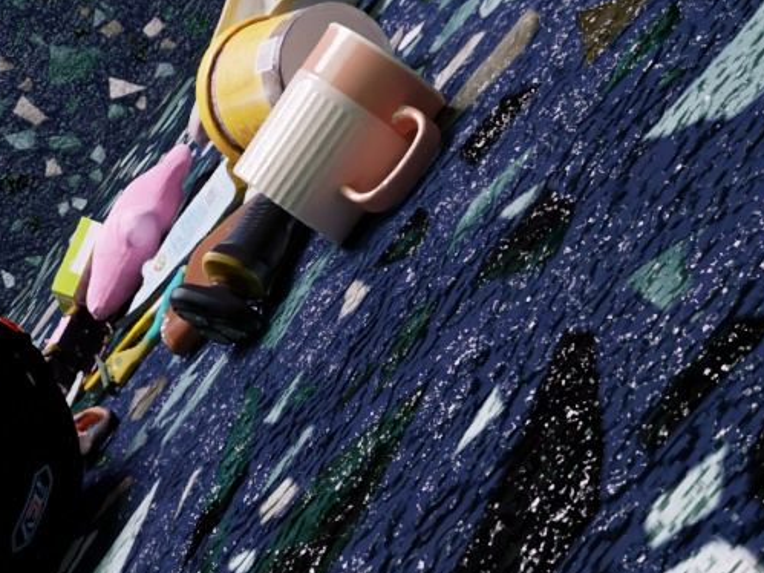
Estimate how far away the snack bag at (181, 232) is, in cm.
127.3
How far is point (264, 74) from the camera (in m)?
0.94
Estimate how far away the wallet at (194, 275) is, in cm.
103.1
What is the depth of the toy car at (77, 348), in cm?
139.0
